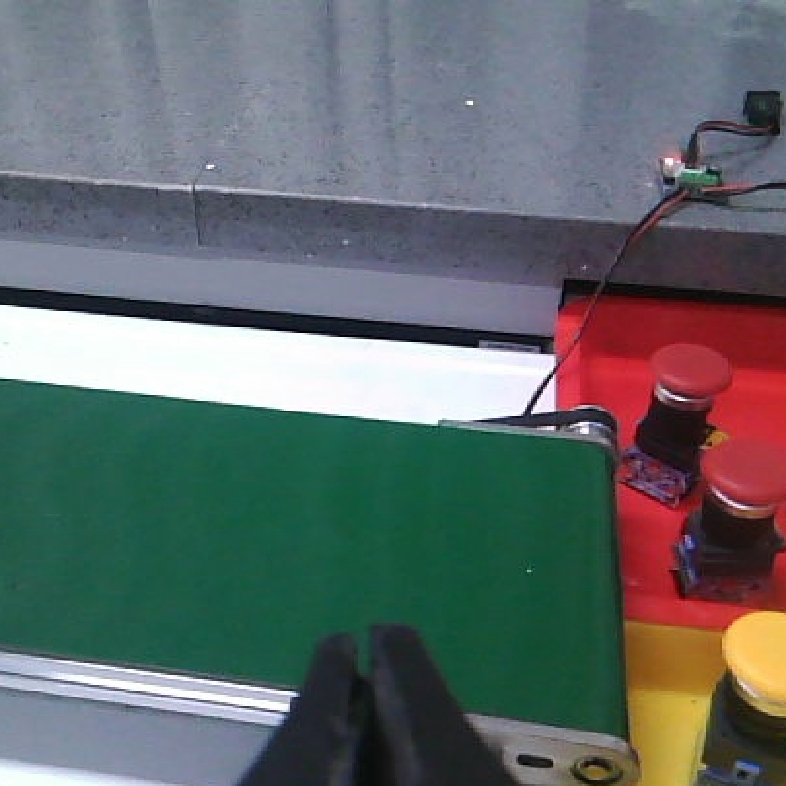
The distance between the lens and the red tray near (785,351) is 56.8 centimetres.
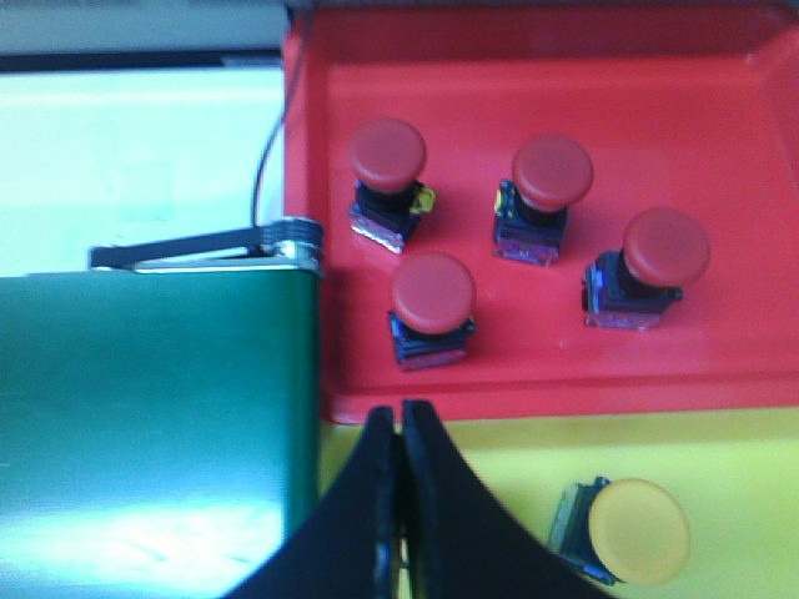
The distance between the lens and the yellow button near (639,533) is 23.2 centimetres.
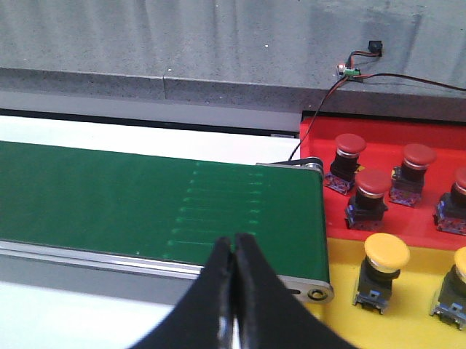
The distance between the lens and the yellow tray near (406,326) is 33.9 centimetres.
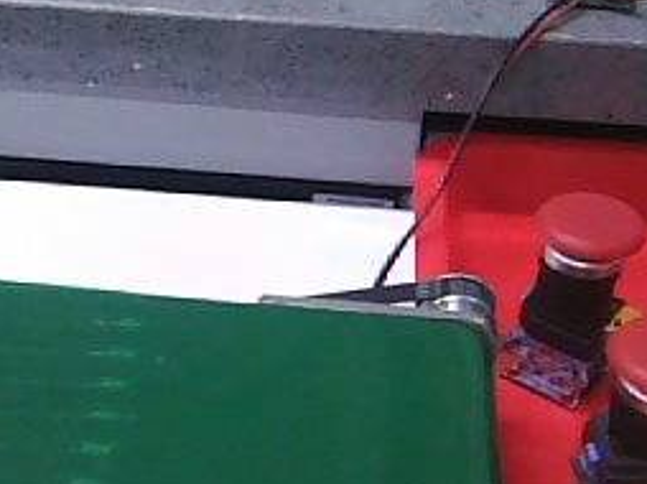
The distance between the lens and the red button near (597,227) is 44.4 centimetres.
